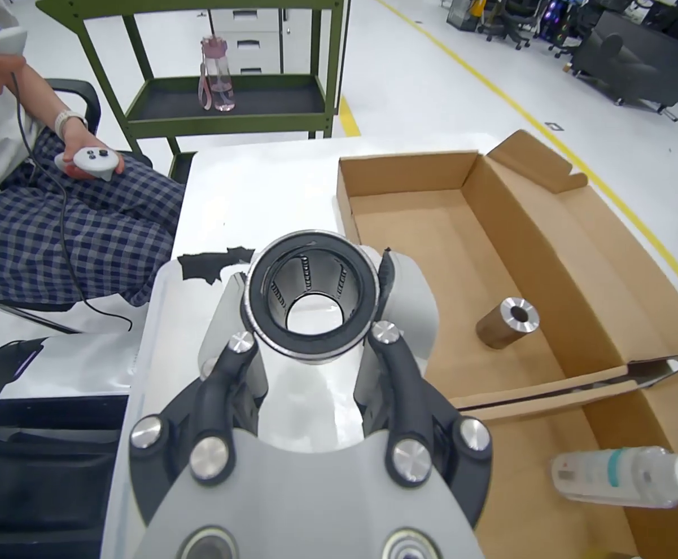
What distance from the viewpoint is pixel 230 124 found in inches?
31.93

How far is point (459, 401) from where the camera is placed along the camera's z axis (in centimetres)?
21.2

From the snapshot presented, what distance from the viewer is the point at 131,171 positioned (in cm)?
48.2

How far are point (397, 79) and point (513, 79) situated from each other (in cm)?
120.1

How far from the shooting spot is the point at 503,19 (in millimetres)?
3060

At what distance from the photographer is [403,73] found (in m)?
2.255

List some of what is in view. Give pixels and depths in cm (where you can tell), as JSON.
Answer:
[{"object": "short metal cylinder", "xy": [507, 323], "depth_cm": 26.9}, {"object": "steel linear bearing", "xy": [312, 296]}, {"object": "white bottle", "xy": [620, 476]}]

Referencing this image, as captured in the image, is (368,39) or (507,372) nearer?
(507,372)

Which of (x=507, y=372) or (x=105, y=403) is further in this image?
(x=105, y=403)

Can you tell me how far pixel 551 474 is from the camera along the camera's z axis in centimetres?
24.5

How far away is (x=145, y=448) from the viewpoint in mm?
62

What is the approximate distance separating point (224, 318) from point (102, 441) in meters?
0.680

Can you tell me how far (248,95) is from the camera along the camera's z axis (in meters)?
0.965

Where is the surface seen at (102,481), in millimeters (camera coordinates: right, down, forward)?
(-438, 378, 446)

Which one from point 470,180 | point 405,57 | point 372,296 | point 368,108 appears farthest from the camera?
point 405,57

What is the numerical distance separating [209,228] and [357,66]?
2597mm

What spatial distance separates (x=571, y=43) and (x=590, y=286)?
15.999 ft

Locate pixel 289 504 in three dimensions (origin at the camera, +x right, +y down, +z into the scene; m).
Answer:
(-0.010, 0.044, 0.051)
